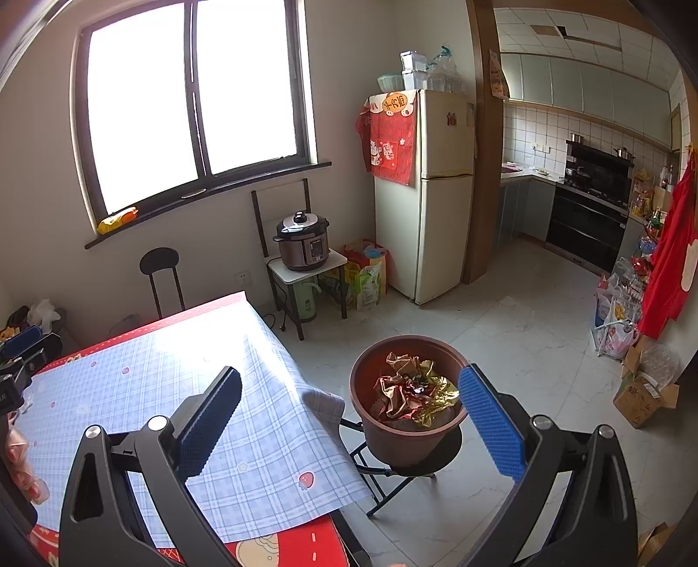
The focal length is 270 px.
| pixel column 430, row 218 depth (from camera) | 1.45m. |
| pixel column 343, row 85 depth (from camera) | 1.37m. |
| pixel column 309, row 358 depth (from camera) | 1.48m. |
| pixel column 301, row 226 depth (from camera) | 1.32m. |
